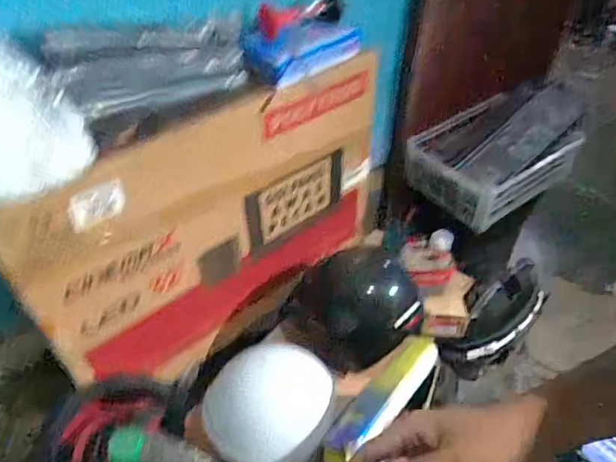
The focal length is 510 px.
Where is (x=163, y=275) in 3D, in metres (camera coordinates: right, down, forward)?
(-0.278, 0.086, 0.979)

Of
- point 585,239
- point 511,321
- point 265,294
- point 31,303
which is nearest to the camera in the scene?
point 31,303

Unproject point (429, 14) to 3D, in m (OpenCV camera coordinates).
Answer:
(0.242, -0.430, 1.006)

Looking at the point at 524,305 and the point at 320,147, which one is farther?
the point at 524,305

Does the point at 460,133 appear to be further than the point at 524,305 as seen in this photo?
Yes

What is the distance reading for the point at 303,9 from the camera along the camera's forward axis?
0.929 metres

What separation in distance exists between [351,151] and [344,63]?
0.776ft

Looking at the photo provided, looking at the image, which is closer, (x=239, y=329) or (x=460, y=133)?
(x=239, y=329)

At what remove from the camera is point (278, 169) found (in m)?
1.045

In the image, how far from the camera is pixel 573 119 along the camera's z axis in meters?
1.486

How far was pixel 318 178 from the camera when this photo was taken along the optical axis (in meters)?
1.100

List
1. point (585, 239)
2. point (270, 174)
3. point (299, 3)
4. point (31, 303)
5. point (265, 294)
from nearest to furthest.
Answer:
point (31, 303) → point (299, 3) → point (270, 174) → point (265, 294) → point (585, 239)

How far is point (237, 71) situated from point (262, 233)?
0.372 metres

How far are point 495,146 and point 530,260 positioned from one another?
0.356 m

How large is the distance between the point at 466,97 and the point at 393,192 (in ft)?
1.063

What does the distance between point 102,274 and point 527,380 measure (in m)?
1.175

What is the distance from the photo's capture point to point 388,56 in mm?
1100

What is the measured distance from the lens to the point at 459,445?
364 mm

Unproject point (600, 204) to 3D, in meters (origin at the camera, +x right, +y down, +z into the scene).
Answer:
(0.889, -0.079, 1.526)

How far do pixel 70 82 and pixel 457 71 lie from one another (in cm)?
89.2

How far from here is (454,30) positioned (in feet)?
3.624

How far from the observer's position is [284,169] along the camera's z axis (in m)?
1.038

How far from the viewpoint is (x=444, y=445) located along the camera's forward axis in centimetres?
36.8
